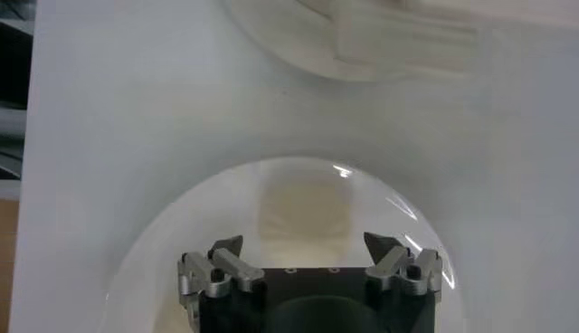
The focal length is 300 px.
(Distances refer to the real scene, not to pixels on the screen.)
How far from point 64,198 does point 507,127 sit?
1.403ft

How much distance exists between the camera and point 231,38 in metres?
0.277

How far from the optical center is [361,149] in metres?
0.288

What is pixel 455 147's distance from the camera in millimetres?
301

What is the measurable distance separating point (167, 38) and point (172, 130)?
0.085 m

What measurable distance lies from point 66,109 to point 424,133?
331 mm

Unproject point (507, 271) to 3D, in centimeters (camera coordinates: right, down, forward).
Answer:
(22.0, 10.1, 30.1)

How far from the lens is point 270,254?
26.5 centimetres

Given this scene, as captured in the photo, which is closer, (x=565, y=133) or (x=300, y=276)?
(x=300, y=276)

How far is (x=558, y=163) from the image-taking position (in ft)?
1.031

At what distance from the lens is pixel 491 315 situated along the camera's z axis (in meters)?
0.296

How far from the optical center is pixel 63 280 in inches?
9.67

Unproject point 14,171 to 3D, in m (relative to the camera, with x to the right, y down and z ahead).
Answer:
(-0.646, -0.002, 0.688)

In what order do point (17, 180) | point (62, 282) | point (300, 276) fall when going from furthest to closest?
point (17, 180) > point (62, 282) > point (300, 276)

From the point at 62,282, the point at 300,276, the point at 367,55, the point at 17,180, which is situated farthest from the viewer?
the point at 17,180

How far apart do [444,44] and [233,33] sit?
214 mm

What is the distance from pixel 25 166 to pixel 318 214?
252 mm

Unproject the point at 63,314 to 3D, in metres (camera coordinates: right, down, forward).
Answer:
(-0.189, 0.118, 0.244)

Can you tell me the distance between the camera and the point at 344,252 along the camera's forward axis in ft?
0.898

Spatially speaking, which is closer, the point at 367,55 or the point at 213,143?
the point at 213,143

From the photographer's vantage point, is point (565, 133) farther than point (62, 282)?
Yes

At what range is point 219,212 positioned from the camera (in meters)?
0.253

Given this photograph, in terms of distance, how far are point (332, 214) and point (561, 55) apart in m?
0.310
